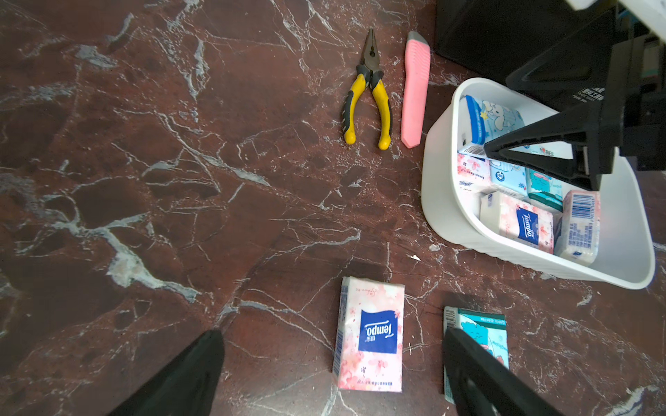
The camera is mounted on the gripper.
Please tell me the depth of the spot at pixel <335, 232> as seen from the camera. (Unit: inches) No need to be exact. 9 inches.
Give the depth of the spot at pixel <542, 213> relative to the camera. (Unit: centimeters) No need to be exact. 26 centimeters.
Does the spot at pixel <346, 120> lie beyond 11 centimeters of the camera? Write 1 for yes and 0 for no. 1
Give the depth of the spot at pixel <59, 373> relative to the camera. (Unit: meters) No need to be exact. 0.15 meters.
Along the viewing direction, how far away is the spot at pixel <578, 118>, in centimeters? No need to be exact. 15 centimeters.
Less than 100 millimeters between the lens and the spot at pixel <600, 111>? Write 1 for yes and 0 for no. 0
